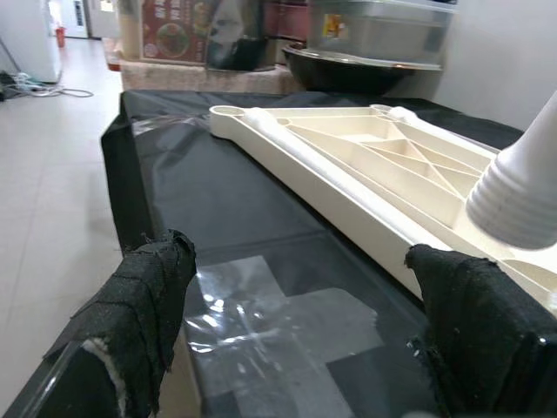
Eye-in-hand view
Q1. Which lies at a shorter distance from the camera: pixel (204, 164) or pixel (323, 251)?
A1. pixel (323, 251)

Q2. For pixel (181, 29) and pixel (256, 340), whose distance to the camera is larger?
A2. pixel (181, 29)

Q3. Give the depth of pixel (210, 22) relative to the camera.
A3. about 105.2 centimetres

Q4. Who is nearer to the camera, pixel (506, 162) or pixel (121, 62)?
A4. pixel (506, 162)

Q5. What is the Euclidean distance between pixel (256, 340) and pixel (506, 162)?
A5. about 18.0 centimetres

